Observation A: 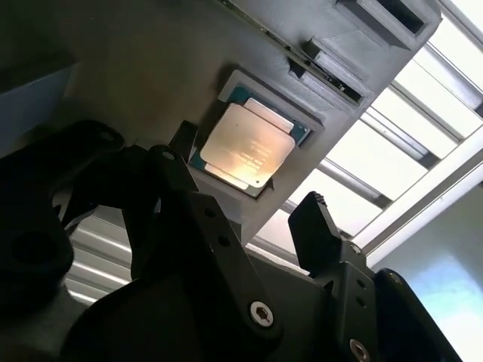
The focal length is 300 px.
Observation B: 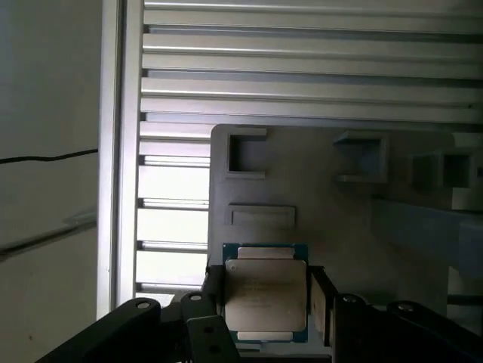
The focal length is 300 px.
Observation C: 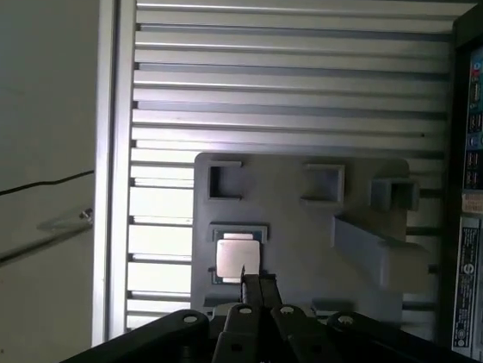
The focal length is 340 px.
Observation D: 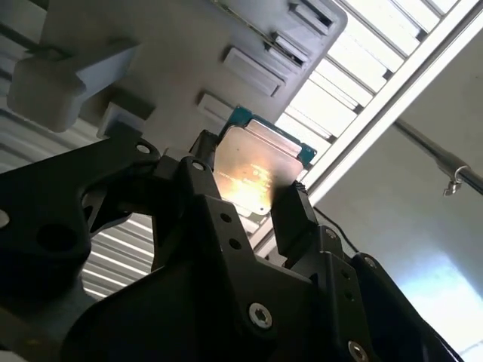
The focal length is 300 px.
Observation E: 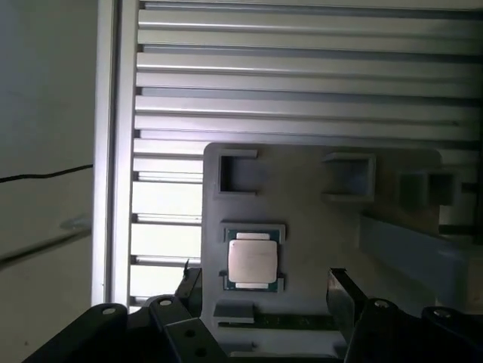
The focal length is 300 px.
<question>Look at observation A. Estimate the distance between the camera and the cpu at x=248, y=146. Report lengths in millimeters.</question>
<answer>About 161 millimetres</answer>
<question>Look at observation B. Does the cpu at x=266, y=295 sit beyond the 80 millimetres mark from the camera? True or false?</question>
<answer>True</answer>
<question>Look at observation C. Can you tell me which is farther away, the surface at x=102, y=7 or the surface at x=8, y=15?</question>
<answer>The surface at x=8, y=15</answer>
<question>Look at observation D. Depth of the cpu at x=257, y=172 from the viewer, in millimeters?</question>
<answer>About 139 millimetres</answer>
